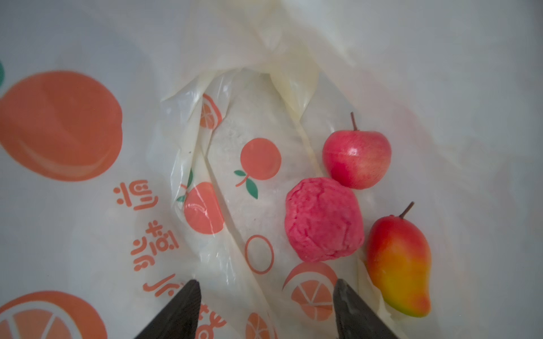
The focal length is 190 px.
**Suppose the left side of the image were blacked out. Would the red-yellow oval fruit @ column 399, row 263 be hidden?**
no

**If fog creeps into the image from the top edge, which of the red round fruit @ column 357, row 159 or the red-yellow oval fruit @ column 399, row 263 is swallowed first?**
the red round fruit

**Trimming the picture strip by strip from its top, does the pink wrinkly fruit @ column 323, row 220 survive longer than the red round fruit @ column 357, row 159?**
yes

